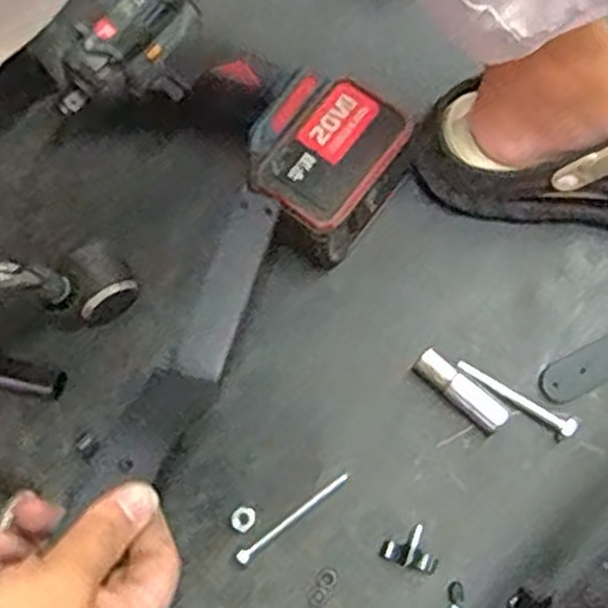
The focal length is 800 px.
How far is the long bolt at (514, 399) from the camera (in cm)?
60.1
